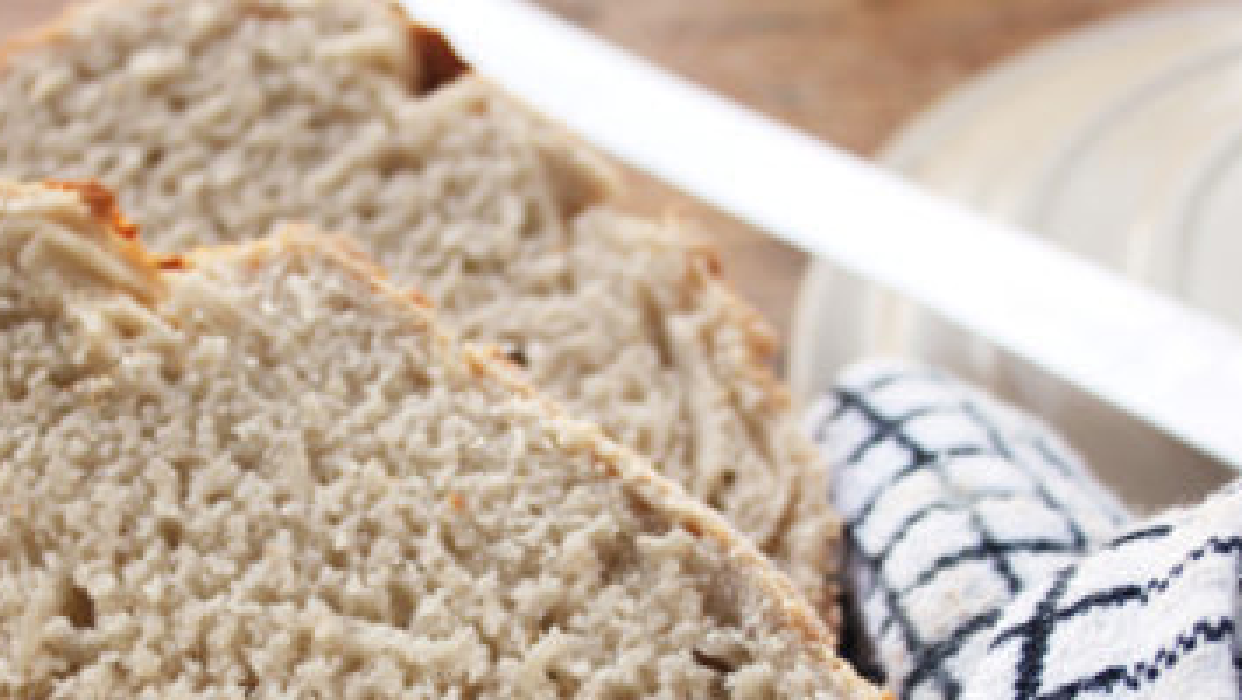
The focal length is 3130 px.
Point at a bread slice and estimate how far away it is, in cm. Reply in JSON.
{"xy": [411, 197], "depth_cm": 36.6}
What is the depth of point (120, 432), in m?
0.323
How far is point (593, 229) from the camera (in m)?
0.367
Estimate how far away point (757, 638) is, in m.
0.315
